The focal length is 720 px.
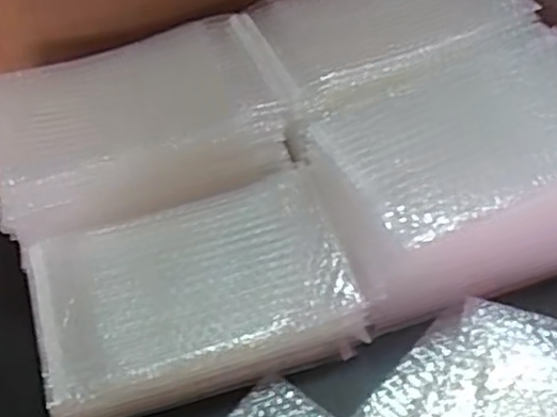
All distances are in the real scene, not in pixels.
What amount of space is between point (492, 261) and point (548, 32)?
0.26m

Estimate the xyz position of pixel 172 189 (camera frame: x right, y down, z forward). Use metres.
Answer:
(-0.110, -0.019, 0.746)

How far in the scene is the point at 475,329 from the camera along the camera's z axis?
0.69 metres

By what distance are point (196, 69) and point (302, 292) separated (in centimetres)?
26.1

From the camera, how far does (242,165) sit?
0.76 metres

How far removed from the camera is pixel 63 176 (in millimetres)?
703

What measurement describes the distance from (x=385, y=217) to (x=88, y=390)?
0.30 m

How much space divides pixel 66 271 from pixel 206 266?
0.452 ft

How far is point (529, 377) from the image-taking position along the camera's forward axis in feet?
2.06

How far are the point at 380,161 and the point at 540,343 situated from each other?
0.726 ft

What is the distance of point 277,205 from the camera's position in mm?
744

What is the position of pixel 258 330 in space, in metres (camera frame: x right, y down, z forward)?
(-0.018, 0.113, 0.663)

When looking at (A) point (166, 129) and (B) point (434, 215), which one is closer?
(B) point (434, 215)

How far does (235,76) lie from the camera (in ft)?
2.46

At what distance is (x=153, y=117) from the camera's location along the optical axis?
2.376 ft

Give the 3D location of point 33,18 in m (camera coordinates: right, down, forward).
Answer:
(-0.288, -0.222, 0.850)

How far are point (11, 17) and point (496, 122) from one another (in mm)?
555

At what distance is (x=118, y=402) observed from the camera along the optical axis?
2.164 ft

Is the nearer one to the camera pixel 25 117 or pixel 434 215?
pixel 434 215

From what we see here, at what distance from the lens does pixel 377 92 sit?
0.74 meters
